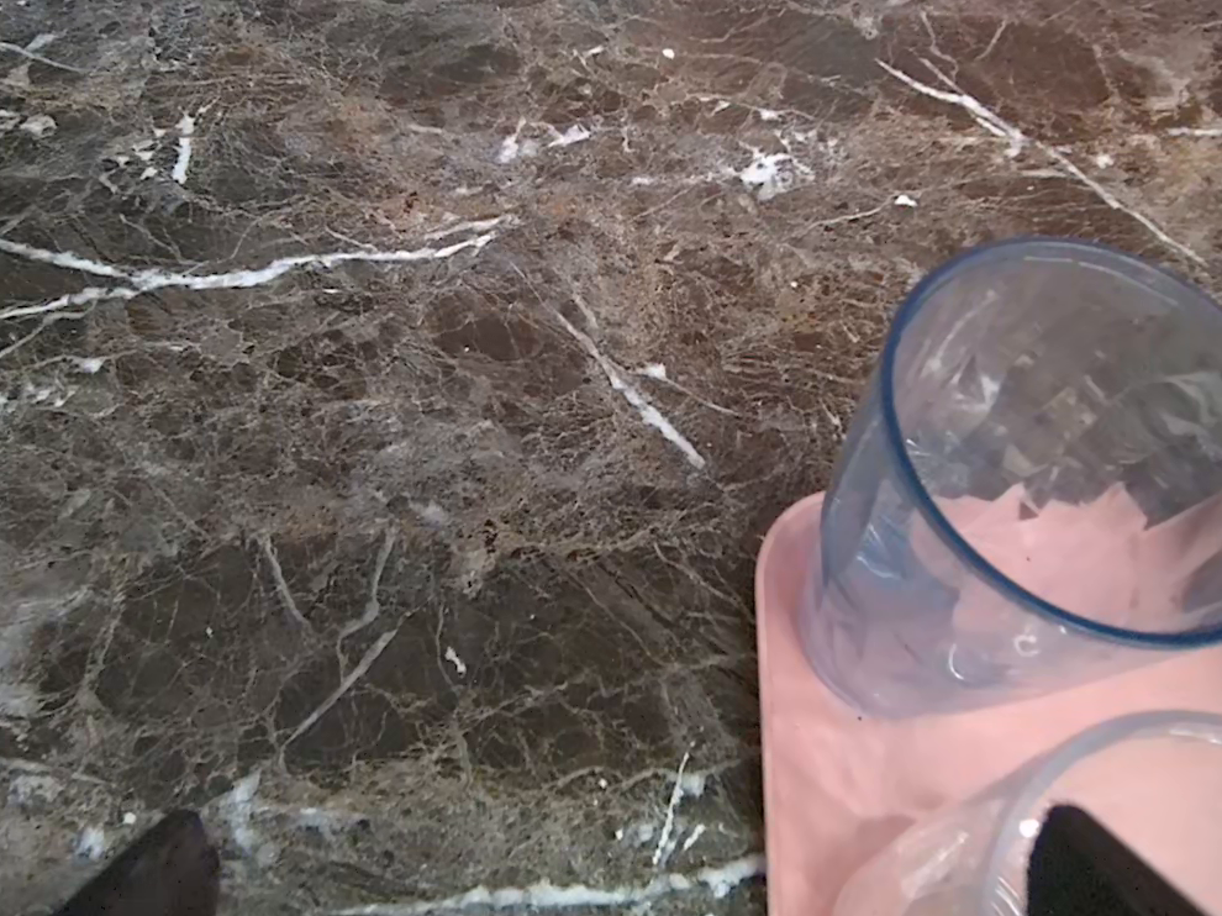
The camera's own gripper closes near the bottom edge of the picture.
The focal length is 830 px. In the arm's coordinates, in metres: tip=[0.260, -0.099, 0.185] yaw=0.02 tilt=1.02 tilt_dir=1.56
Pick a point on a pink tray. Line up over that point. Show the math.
Pink tray: at (854, 775)
Going straight down, the gripper lands at: (578, 904)
Offset right in the image ≈ 0.086 m
Offset up in the image ≈ 0.031 m
Image right, in the arm's axes = (cos(yaw), sin(yaw)) = (cos(0.02), sin(0.02)) = (1.000, 0.020)
Image up, in the arm's axes = (-sin(yaw), cos(yaw)) = (-0.020, 1.000)
Move = offset right * image right + offset up * image up = 0.086 * (1.000, 0.020) + 0.031 * (-0.020, 1.000) = (0.085, 0.033) m
Target = tip + move = (0.260, -0.099) + (0.085, 0.033) = (0.345, -0.066) m
Distance to move = sqrt(0.085^2 + 0.033^2) = 0.091 m
Already lined up (within 0.02 m)? 0.091 >= 0.02, so no
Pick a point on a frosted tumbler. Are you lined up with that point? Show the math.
Frosted tumbler: at (1110, 399)
Going straight down, the gripper lands at: (578, 904)
Offset right in the image ≈ 0.120 m
Offset up in the image ≈ 0.090 m
Image right, in the arm's axes = (cos(yaw), sin(yaw)) = (cos(0.02), sin(0.02)) = (1.000, 0.020)
Image up, in the arm's axes = (-sin(yaw), cos(yaw)) = (-0.020, 1.000)
Move = offset right * image right + offset up * image up = 0.120 * (1.000, 0.020) + 0.090 * (-0.020, 1.000) = (0.118, 0.092) m
Target = tip + move = (0.260, -0.099) + (0.118, 0.092) = (0.378, -0.007) m
Distance to move = sqrt(0.118^2 + 0.092^2) = 0.150 m
Lined up (within 0.02 m)? 0.150 >= 0.02, so no
